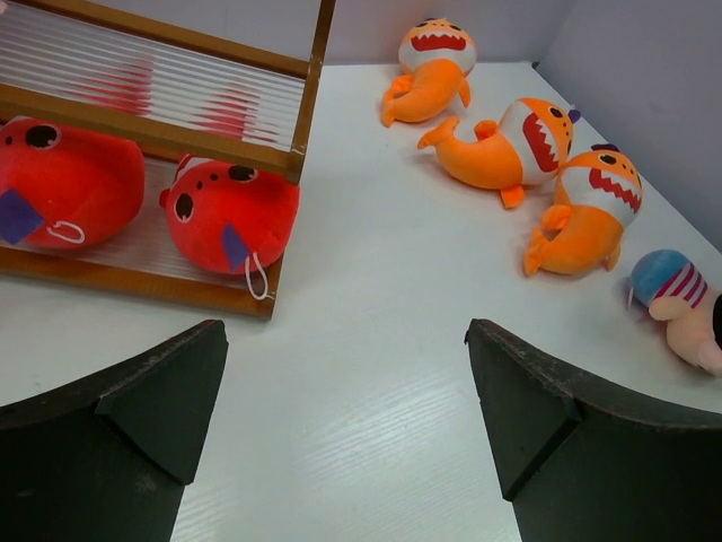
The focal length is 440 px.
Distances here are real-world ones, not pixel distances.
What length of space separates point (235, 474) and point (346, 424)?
0.098m

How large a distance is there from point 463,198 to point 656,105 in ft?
1.521

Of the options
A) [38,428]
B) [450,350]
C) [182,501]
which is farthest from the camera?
[450,350]

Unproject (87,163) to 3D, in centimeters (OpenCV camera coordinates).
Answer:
(-20.3, -8.4, 32.1)

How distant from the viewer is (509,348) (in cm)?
11.0

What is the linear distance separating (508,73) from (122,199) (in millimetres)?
769

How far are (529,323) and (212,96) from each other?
395 mm

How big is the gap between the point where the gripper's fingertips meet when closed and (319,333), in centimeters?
27.8

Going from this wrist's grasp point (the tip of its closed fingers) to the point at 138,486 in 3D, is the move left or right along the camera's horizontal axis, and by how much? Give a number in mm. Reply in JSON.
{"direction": "left", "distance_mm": 41}

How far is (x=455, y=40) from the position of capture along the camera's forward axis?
659 mm

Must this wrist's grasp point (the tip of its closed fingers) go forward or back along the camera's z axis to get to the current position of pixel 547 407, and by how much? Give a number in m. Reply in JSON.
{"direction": "back", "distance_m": 0.064}

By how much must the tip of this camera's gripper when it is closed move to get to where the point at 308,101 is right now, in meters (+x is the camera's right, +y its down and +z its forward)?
(-0.037, -0.151, 0.188)

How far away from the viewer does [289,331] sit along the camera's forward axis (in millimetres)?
416

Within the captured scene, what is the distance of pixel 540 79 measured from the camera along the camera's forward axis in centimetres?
88.1

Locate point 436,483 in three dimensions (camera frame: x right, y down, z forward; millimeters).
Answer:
(61, 174, 371)

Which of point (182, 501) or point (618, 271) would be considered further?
point (618, 271)

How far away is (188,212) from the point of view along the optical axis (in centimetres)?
34.3

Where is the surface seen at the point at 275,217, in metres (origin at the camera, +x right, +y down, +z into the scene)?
(-0.071, -0.048, 0.356)

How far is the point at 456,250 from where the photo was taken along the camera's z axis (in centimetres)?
53.5

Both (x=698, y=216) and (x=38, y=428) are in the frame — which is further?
(x=698, y=216)

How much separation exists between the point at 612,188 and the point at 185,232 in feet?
1.637

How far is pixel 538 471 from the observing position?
0.299ft

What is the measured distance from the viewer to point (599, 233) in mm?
536

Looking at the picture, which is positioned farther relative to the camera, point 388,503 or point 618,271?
point 618,271

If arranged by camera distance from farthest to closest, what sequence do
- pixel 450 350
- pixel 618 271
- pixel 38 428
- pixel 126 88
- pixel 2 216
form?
1. pixel 618 271
2. pixel 450 350
3. pixel 126 88
4. pixel 2 216
5. pixel 38 428

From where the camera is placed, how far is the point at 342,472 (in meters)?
0.356

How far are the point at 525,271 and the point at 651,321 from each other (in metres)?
0.178
